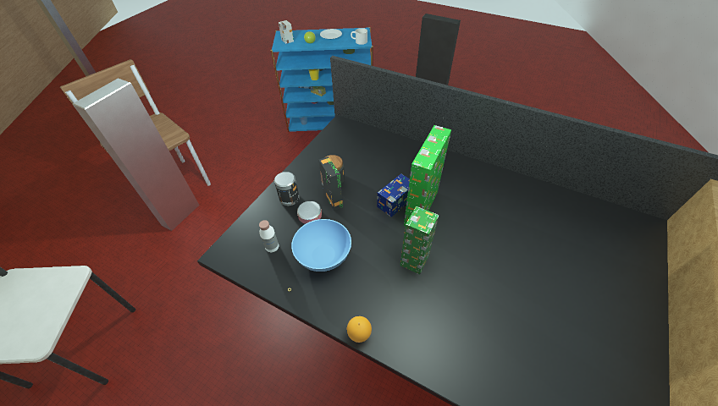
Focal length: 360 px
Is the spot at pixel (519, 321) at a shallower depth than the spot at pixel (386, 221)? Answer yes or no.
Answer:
yes
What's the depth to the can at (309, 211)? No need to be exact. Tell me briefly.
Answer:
The camera is 1.25 meters from the can at (309, 211).
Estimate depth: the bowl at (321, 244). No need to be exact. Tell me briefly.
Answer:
The camera is 1.19 meters from the bowl at (321, 244).
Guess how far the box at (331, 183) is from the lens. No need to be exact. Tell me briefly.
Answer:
Its depth is about 1.18 meters.
